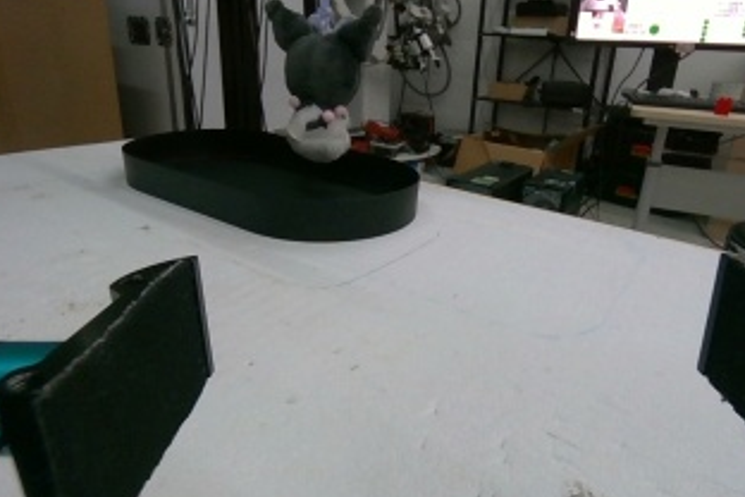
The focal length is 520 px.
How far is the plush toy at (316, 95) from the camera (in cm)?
42.5
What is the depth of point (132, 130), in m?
2.027
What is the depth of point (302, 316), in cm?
26.4
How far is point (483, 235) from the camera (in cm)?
38.4
